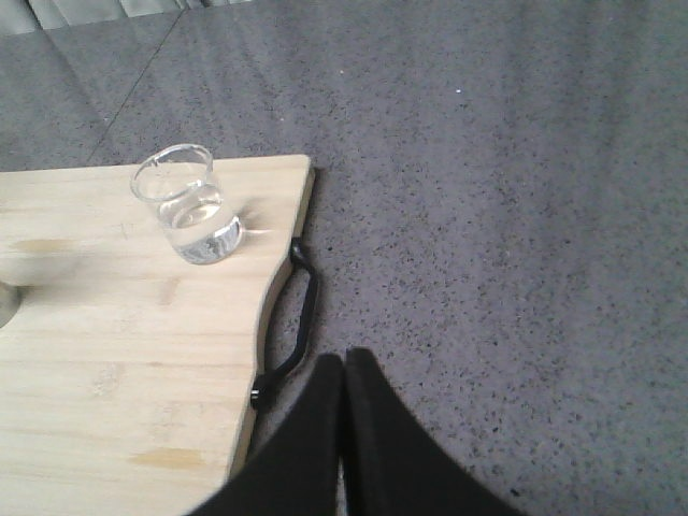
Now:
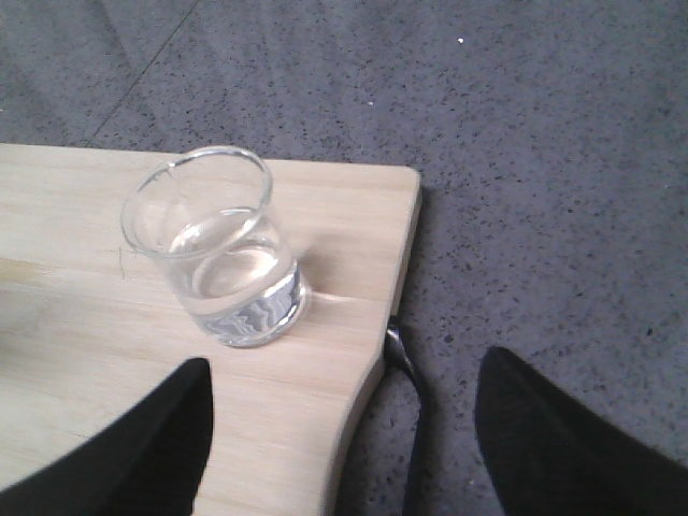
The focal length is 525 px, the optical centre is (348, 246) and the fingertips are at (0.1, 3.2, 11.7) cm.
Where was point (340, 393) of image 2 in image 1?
[263, 276]
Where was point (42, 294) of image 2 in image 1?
[74, 255]
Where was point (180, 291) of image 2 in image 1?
[166, 227]
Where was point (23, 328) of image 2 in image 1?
[65, 275]
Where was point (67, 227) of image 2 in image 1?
[83, 216]
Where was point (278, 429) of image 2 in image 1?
[230, 298]
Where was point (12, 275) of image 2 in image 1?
[51, 248]
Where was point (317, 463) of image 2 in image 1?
[252, 310]
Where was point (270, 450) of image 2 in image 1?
[225, 309]
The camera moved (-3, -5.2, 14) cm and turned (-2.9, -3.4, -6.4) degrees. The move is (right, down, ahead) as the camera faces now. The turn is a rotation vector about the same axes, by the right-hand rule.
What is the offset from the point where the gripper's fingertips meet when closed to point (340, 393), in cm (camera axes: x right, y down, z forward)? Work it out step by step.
Match in image 1: (263, 276)
Lens distortion: small
With the camera's turn undone = (263, 276) rotated by (2.9, 3.4, 6.4) degrees = (293, 241)
Shift in y = 241 - 393 = -152 px
Pixels from centre = 241 - 246 = -5 px
Depth = (focal length × move down - pixels from centre × move ahead) / shift = (525 × (-5.2) - (-5) × 14) / (-152) = (-2730 - (-70)) / (-152) = -2660 / (-152) = 17.5 cm
Right of the camera = (x - centre x) × depth / focal length = (340 - 348) × 17.5 / 525 = -0.3 cm
Down from the camera = (y - centre y) × depth / focal length = (393 - 246) × 17.5 / 525 = 4.9 cm
From the fingertips = (right, down, depth) - fingertips = (-0.3, 4.9, 17.5) - (0.1, 3.2, 11.7) = (-0.4, 1.7, 5.8) cm
Would the fingertips close on that exact spot? no
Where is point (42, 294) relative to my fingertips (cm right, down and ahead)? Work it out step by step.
Match in image 1: (74, 255)
Lens distortion: small
With the camera's turn undone = (74, 255) rotated by (2.9, 3.4, 6.4) degrees = (114, 200)
Shift in y = 200 - 294 = -94 px
Pixels from centre = 200 - 246 = -46 px
Depth = (focal length × move down - pixels from centre × move ahead) / shift = (525 × (-5.2) - (-46) × 14) / (-94) = (-2730 - (-644)) / (-94) = -2086 / (-94) = 22.2 cm
Right of the camera = (x - centre x) × depth / focal length = (42 - 348) × 22.2 / 525 = -12.9 cm
Down from the camera = (y - centre y) × depth / focal length = (294 - 246) × 22.2 / 525 = 2.0 cm
From the fingertips = (right, down, depth) - fingertips = (-12.9, 2.0, 22.2) - (0.1, 3.2, 11.7) = (-13.0, -1.2, 10.5) cm
Would the fingertips close on that exact spot? no
